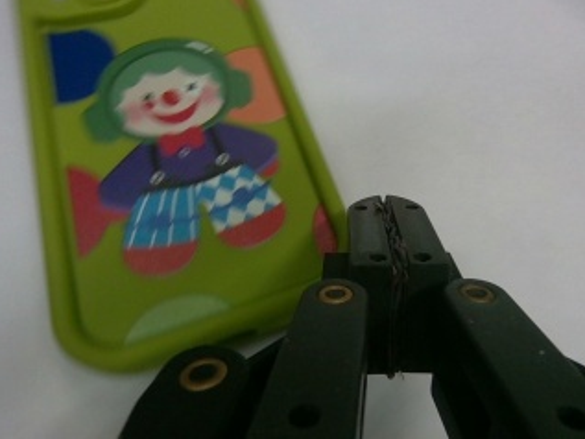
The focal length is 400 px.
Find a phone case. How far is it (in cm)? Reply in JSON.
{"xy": [194, 216], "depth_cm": 11.6}
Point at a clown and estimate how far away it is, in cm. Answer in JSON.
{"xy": [196, 166], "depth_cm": 12.1}
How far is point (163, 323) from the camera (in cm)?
10.0
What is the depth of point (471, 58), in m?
0.152
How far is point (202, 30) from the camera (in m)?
0.140
